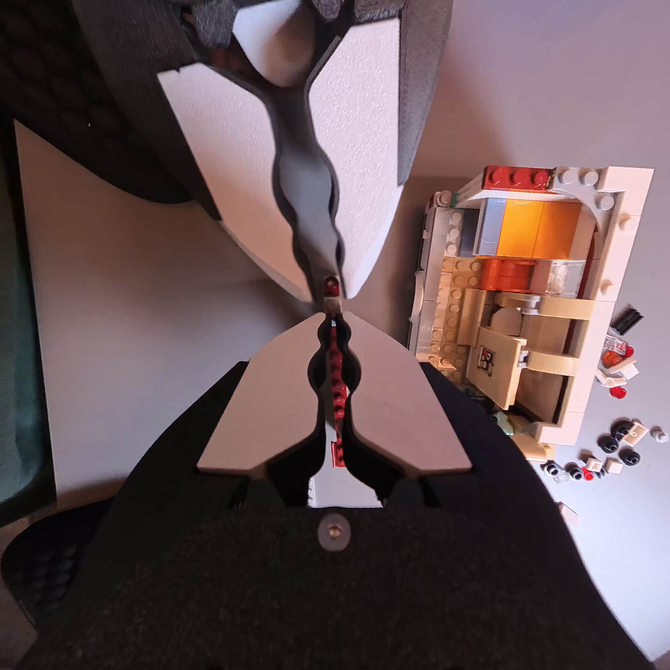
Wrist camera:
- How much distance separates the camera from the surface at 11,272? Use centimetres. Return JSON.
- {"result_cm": 17.5}
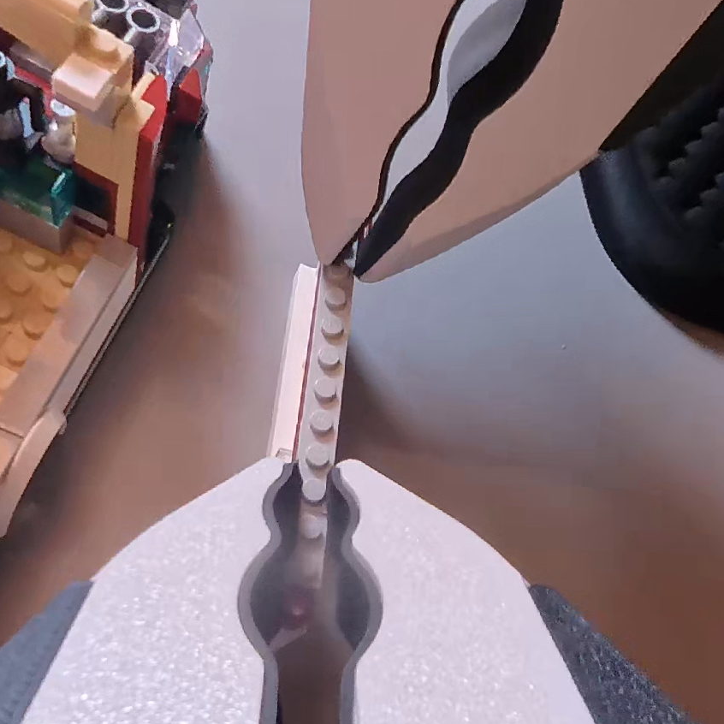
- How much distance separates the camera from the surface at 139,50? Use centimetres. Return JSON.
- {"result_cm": 18.0}
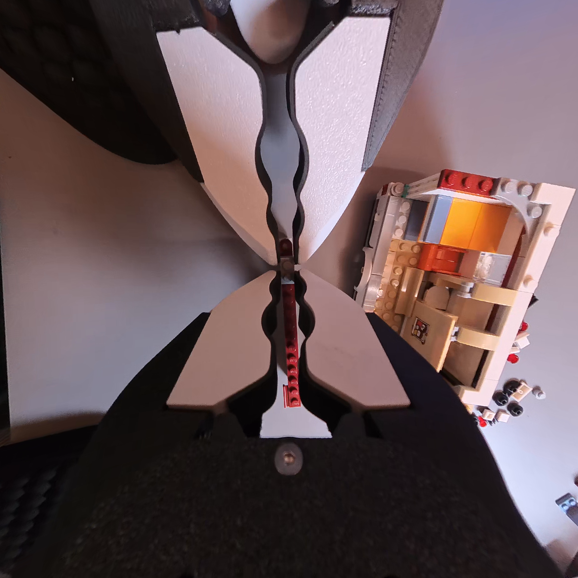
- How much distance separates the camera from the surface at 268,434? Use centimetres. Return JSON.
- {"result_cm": 21.2}
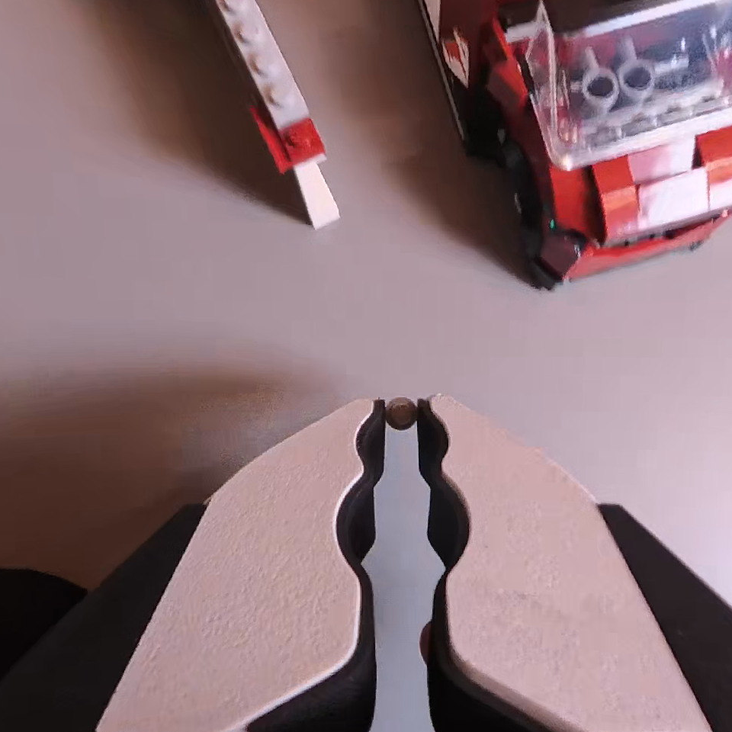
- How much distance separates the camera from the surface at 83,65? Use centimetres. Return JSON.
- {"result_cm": 19.6}
